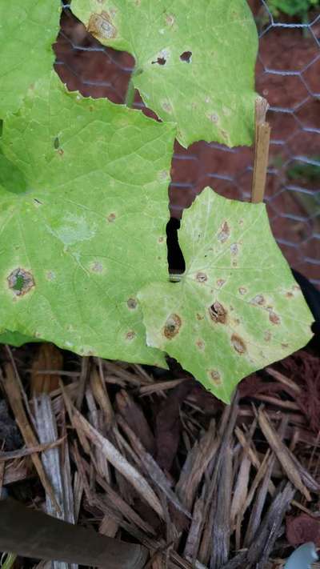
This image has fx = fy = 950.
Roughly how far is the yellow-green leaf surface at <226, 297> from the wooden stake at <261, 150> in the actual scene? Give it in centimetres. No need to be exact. 9 centimetres
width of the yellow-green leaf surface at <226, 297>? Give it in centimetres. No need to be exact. 9 centimetres
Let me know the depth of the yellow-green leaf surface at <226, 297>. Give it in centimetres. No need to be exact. 52 centimetres
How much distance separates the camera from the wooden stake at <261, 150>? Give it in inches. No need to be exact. 21 inches
